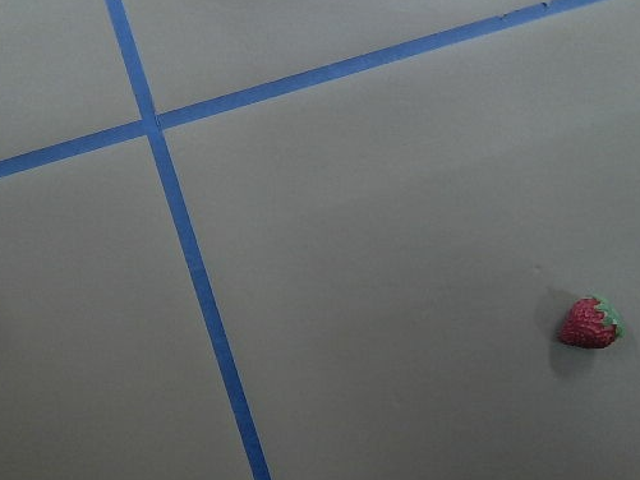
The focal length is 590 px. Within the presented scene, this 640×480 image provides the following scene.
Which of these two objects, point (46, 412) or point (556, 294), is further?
point (556, 294)

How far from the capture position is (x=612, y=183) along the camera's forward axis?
0.391m

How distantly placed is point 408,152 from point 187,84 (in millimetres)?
146

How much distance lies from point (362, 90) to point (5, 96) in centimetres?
22.1

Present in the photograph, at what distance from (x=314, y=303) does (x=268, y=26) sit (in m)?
0.178

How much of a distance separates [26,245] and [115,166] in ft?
0.237

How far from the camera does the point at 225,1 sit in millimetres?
375

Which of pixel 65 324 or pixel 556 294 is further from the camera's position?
pixel 556 294

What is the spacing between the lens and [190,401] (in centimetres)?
36.3

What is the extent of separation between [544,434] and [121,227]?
0.972ft

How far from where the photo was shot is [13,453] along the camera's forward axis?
1.158 feet

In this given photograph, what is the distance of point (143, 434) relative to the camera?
1.181ft

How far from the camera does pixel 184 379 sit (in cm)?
36.3

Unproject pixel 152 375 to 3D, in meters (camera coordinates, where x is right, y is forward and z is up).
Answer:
(-0.102, 0.362, -0.083)

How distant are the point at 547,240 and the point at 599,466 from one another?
0.148 meters

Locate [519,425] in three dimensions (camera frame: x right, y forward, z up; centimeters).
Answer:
(12.6, 37.9, -11.8)

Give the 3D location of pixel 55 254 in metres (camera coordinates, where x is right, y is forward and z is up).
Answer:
(-0.162, 0.360, -0.009)

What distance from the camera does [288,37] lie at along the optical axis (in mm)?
378

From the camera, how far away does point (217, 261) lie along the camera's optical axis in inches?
14.50

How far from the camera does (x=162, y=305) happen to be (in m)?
0.364
